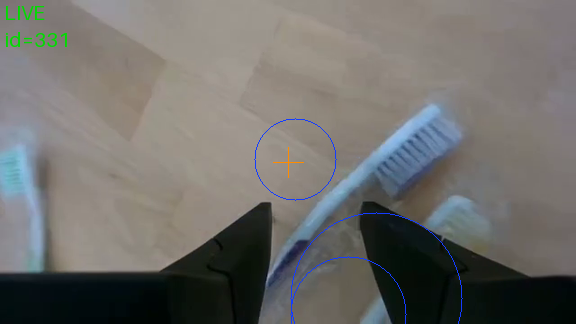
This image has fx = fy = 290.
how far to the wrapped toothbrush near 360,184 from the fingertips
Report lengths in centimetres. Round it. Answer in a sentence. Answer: The straight-line distance between the gripper tips and the wrapped toothbrush near 360,184 is 2 centimeters.
